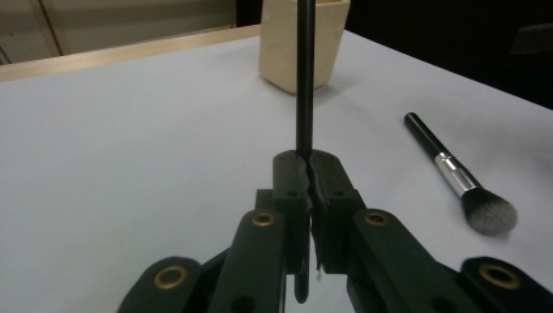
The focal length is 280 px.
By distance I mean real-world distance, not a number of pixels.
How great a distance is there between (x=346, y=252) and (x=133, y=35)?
1.660 metres

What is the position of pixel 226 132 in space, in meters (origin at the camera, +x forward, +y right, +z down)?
(0.287, -0.051, -0.025)

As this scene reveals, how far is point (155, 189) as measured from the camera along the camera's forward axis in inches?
8.71

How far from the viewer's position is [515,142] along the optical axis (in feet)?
1.131

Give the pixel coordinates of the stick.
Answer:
(304,78)

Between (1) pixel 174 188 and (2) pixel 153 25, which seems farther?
(2) pixel 153 25

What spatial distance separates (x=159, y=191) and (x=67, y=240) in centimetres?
6.5

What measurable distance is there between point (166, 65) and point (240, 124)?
0.161 meters

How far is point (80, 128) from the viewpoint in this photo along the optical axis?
263 millimetres

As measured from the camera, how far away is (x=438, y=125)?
351mm

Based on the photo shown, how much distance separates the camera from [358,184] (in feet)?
0.838

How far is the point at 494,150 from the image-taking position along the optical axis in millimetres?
326

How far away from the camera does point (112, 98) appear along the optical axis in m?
0.306

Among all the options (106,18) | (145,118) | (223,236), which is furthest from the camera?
(106,18)

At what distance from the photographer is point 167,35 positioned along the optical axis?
60.32 inches

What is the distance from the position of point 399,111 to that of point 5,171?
40.2 centimetres

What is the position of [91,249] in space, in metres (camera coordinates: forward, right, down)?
(0.179, -0.118, 0.059)

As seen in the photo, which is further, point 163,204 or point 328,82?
point 328,82
